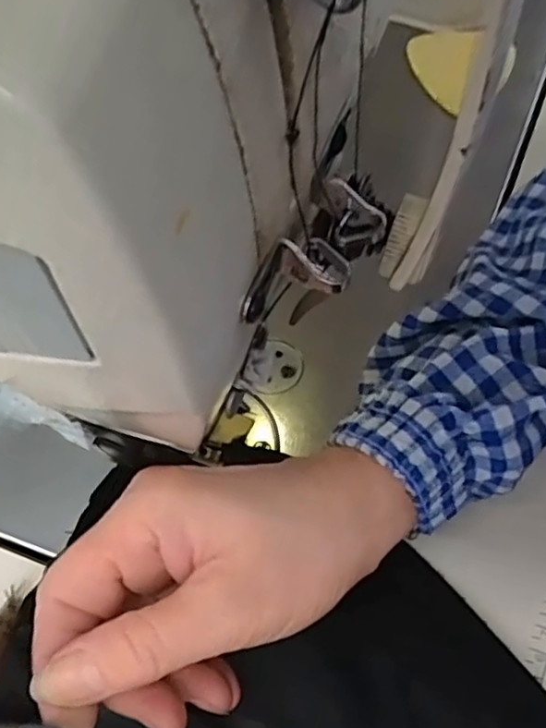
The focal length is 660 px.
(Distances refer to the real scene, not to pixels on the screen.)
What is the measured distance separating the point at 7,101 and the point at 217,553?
0.131 metres

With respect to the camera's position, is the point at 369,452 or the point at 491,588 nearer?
the point at 369,452

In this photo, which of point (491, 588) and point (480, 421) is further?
point (491, 588)

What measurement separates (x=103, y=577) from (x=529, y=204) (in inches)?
8.64

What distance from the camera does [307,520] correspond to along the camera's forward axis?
0.203m

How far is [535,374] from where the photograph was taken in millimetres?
228

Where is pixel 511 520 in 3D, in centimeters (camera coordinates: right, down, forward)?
(10.0, 6.7, 27.2)

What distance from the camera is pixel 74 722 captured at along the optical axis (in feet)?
0.583

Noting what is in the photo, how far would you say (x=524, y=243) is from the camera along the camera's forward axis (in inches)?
10.66

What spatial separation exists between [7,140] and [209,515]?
12.0cm

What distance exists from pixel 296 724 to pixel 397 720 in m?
0.039

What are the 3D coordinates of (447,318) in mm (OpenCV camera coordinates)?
(64, -13, 255)

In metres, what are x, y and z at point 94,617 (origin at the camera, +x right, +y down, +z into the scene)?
(-0.055, 0.078, 0.190)

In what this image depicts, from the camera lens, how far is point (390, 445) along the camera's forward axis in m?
0.220

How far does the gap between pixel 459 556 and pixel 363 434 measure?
0.080 metres

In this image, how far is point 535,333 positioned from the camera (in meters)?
0.241

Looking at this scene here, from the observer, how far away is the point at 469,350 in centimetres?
23.2

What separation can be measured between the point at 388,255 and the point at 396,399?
0.064 m

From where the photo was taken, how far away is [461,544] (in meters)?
0.266

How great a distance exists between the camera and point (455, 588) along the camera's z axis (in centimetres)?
25.7
